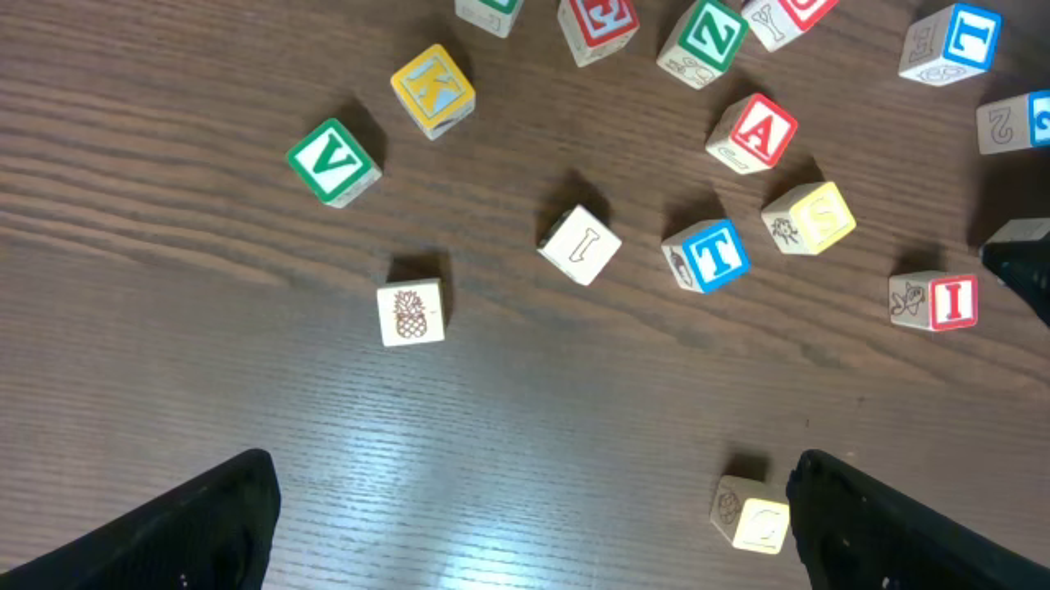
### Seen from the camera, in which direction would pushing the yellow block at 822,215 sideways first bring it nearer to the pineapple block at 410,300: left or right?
Left

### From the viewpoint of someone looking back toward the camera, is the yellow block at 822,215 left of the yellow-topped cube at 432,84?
Yes

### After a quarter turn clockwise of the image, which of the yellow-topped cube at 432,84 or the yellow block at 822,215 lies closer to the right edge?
The yellow-topped cube

